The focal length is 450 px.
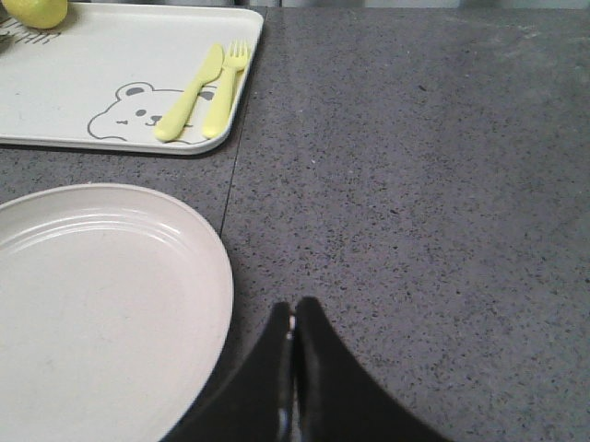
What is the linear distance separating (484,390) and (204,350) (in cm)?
15.1

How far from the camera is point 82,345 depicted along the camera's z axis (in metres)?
0.26

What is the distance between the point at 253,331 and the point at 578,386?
7.04 inches

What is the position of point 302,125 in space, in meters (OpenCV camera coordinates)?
(0.010, -0.077, 0.412)

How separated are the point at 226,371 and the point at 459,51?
0.43 m

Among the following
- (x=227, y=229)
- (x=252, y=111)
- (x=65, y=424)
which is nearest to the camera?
(x=65, y=424)

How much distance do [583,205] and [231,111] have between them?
288 mm

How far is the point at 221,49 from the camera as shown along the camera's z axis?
49.6 cm

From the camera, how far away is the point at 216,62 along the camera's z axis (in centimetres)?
47.7

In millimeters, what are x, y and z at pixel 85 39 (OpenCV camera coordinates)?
(-236, -196, 523)

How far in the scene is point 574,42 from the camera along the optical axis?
1.716ft

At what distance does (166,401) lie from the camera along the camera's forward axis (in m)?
0.23

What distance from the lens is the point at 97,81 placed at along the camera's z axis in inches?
18.05

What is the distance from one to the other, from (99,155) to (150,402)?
0.741ft

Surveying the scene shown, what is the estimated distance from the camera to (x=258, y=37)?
19.94 inches

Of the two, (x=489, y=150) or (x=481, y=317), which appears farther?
(x=489, y=150)

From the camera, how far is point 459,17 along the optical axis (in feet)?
1.88

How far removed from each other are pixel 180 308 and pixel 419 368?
5.62 inches

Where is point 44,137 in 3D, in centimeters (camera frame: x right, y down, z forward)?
(-20.4, -6.0, 37.7)

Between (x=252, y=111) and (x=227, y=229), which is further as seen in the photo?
(x=252, y=111)

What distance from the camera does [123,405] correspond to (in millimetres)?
237

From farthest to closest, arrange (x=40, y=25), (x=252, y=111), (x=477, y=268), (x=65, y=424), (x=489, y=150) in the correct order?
(x=40, y=25) → (x=252, y=111) → (x=489, y=150) → (x=477, y=268) → (x=65, y=424)
